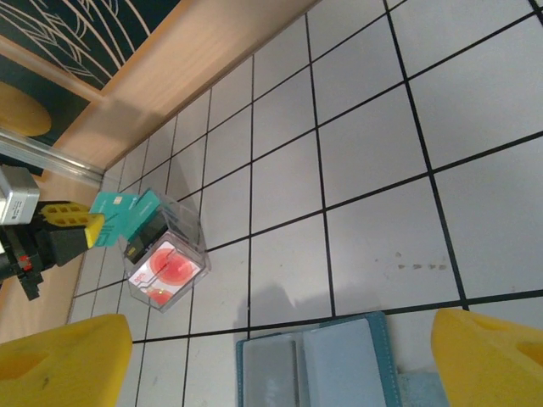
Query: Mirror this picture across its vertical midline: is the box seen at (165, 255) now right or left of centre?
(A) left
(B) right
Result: (B)
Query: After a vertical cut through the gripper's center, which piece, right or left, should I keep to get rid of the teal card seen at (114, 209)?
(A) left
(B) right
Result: (B)
